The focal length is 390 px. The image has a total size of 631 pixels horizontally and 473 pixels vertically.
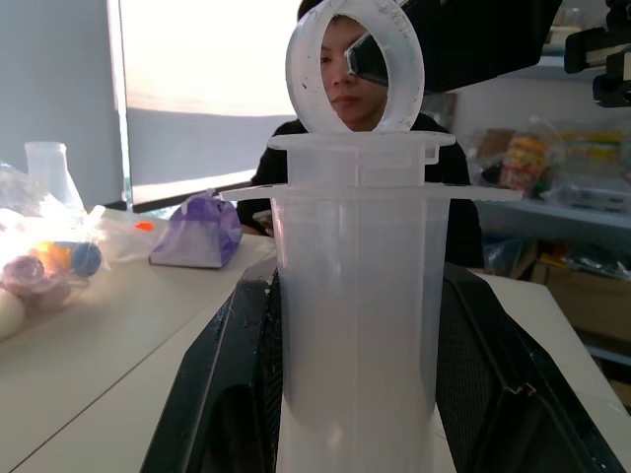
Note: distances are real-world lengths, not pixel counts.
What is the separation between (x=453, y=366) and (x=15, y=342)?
15.95 inches

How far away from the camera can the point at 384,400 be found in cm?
8.0

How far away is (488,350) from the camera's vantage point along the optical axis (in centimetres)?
6.2

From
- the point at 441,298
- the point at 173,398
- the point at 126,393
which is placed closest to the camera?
the point at 173,398

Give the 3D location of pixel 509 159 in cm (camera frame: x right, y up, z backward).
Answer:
(70.8, 29.7, -140.0)

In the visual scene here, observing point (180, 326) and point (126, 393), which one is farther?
point (180, 326)

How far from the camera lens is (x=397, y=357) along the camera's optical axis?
78 mm

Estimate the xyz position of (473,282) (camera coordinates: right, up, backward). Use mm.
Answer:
(32, -9, -78)

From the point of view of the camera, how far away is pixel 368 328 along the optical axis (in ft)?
0.25

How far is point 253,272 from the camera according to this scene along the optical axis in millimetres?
86

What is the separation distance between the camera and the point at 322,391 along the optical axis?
8.2cm

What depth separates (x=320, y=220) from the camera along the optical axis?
0.07 metres

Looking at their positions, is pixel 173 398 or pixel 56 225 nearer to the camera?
pixel 173 398

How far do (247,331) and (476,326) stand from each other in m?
0.04

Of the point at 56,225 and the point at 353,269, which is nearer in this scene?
the point at 353,269

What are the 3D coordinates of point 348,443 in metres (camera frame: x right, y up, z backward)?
(0.007, -0.044, -0.083)

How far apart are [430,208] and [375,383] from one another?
0.04 metres

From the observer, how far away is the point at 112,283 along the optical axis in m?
0.46

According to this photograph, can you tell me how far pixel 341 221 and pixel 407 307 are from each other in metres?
0.02

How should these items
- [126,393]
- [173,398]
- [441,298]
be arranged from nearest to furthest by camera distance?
[173,398]
[441,298]
[126,393]

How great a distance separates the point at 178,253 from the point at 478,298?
48.8 cm

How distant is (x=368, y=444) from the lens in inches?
3.27

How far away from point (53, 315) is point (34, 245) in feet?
0.24
